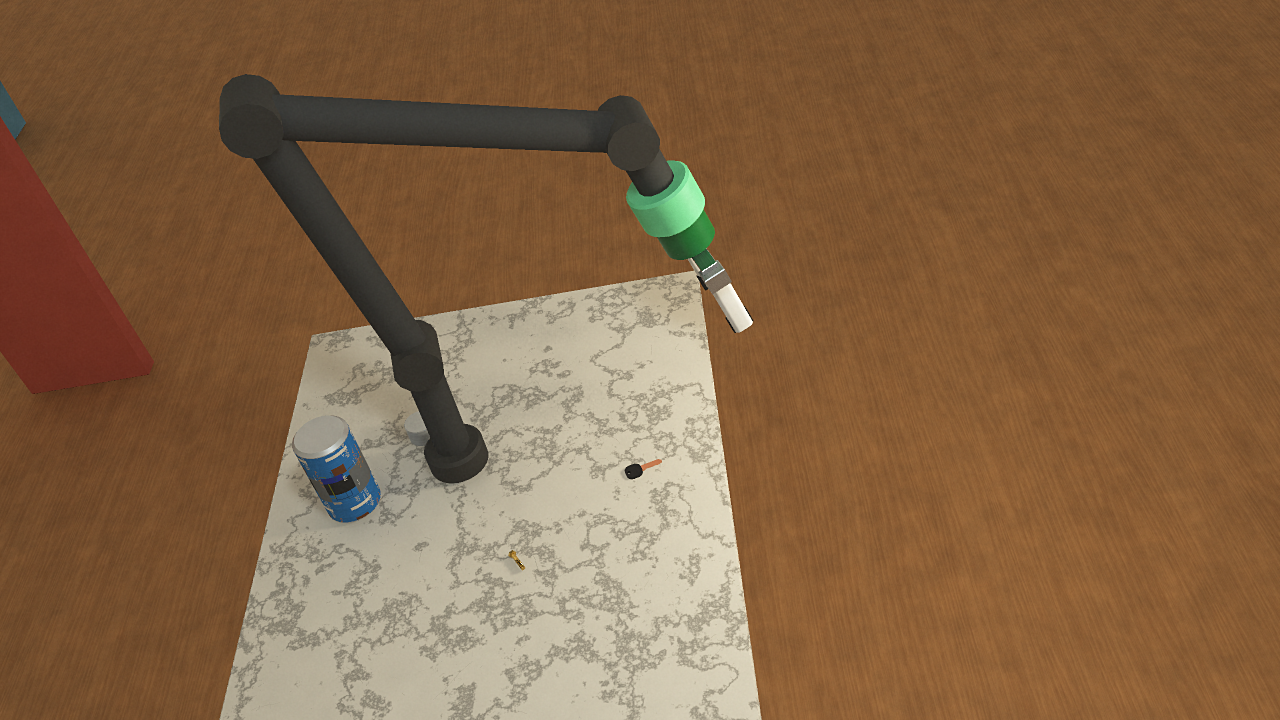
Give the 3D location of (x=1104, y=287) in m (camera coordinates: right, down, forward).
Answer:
(1.014, -0.158, 2.530)

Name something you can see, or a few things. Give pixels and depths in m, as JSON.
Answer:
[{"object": "key", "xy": [639, 469], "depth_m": 1.347}]

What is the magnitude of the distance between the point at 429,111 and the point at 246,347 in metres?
1.976

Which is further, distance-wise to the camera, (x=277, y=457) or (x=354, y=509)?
(x=277, y=457)

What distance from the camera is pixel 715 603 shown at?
119.7 cm

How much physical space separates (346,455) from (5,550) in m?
1.638

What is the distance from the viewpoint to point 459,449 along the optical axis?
1.368 metres

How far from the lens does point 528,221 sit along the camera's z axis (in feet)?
10.146

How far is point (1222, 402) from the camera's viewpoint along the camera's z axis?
224.3 centimetres

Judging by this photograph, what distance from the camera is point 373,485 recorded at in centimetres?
136.6

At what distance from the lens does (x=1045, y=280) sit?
2579 millimetres

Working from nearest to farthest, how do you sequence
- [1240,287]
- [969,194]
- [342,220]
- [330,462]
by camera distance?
1. [342,220]
2. [330,462]
3. [1240,287]
4. [969,194]

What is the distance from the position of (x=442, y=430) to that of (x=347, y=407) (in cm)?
23.7

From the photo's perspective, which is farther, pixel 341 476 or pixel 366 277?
pixel 341 476

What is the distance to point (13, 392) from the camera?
9.630 ft

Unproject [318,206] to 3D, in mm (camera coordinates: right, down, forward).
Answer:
(-311, -148, 1120)

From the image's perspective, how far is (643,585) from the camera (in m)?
1.230

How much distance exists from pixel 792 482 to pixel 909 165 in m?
1.091
